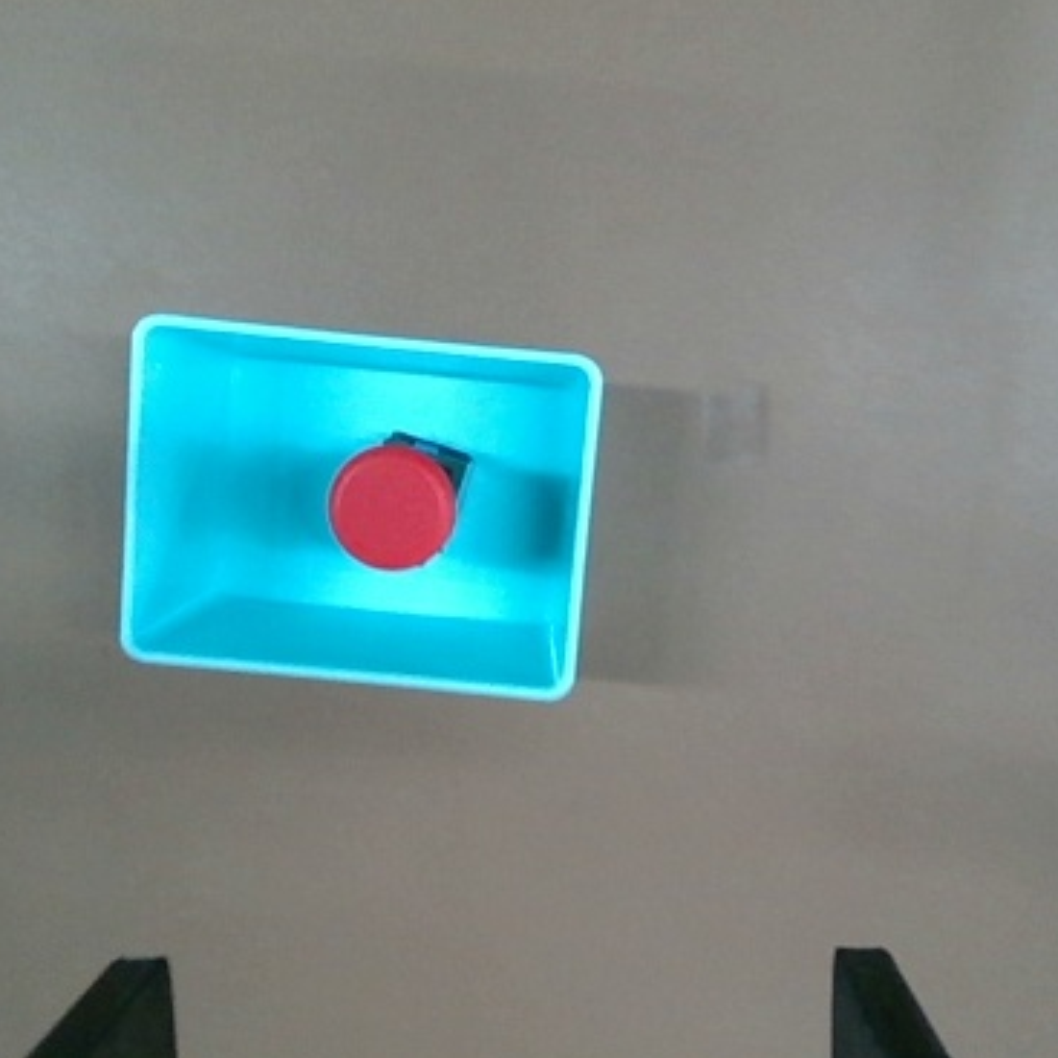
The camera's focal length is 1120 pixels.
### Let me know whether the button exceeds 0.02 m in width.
yes

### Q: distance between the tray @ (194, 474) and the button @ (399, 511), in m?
0.092 m

